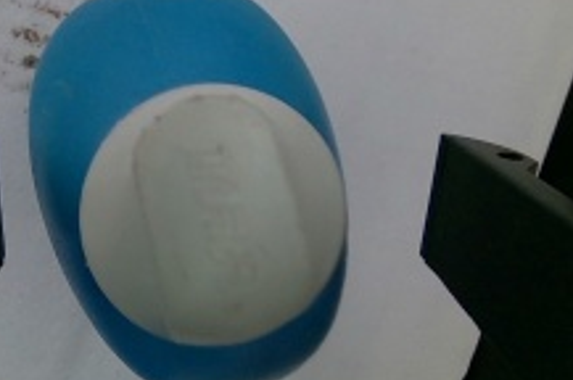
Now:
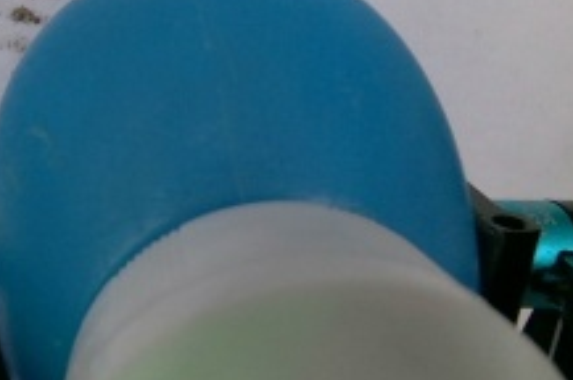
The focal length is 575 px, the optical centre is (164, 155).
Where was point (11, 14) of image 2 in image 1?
[22, 62]
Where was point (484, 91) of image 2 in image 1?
[427, 98]
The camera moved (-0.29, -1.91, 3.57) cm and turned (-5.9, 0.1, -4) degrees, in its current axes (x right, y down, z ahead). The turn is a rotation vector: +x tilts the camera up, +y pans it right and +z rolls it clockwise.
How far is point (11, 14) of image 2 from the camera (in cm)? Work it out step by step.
Same point in image 1: (22, 62)
Lens distortion: small
Without the rotation = (22, 62) rotated by (5.9, -0.1, 4) degrees = (27, -10)
Shift in y = -10 - 14 = -24 px
Pixels from centre = -10 - 155 = -165 px
Depth = (focal length * move down - pixels from centre * move ahead) / shift = (575 * (-1.91) - (-165) * 3.57) / (-24) = (-1098.25 - (-589.05)) / (-24) = -509.2 / (-24) = 21.2 cm
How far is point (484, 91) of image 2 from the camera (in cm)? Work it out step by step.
Same point in image 1: (427, 98)
Lens distortion: small
Without the rotation = (427, 98) rotated by (5.9, -0.1, 4) degrees = (435, 56)
Shift in x = 435 - 484 = -49 px
Pixels from centre = 435 - 164 = 271 px
Depth = (focal length * move right - pixels from centre * move ahead) / shift = (575 * (-0.29) - 271 * 3.57) / (-49) = (-166.75 - 967.47) / (-49) = -1134.22 / (-49) = 23.1 cm
